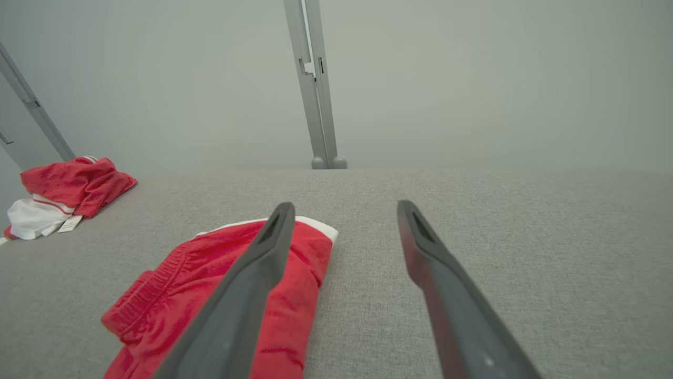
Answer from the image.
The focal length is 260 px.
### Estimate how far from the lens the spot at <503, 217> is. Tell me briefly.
The depth of the spot at <503, 217> is 29.0 cm.

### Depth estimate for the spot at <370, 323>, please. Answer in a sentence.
From where the picture was taken, the spot at <370, 323> is about 20.6 cm away.

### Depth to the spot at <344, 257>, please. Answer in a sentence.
The camera is separated from the spot at <344, 257> by 26.4 cm.

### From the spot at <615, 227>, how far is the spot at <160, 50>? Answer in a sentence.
Going straight from the spot at <615, 227> to the spot at <160, 50> covers 95.6 cm.

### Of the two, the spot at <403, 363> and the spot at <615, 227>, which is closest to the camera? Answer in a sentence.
The nearer to the camera, of the spot at <403, 363> and the spot at <615, 227>, is the spot at <403, 363>.

